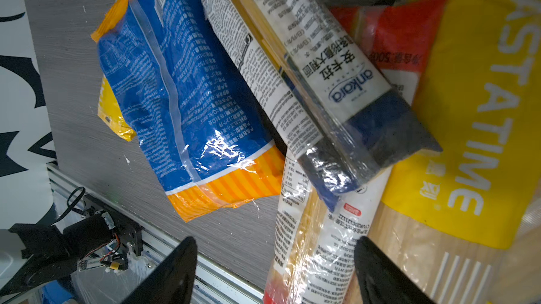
### Which way would a fan aimed from the red-ended pack at [314, 245] at the yellow pack at [487, 104] push the air, left or right as seen by the camera?
Right

### Would it be a mistake to say the red-ended pack at [314, 245] is farther from the camera than the yellow pack at [487, 104]?
No

### If a portrait-mode effect kept the foreground crisp and blurred the background, which of the red-ended pack at [314, 245] or the yellow pack at [487, 104] would end up sharper?
The yellow pack

### After a horizontal flip of the picture, would the blue-ended spaghetti pack at [330, 72] sit further to the right or left than the yellow pack at [487, 104]?
Right

### Which is safer from a crop that removes the top part of the photo, the yellow pack at [487, 104] or the red-ended pack at [314, 245]?
The red-ended pack

